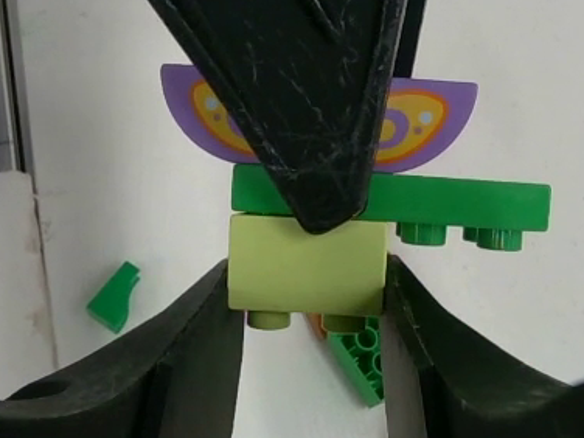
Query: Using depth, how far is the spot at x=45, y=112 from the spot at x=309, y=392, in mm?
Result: 227 millimeters
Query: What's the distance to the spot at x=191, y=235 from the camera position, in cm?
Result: 36.4 centimeters
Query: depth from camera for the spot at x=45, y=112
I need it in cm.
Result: 37.7 centimeters
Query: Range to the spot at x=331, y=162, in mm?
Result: 108 millimeters
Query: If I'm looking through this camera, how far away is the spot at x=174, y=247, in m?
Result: 0.359 meters
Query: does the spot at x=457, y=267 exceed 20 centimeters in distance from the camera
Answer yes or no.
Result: Yes
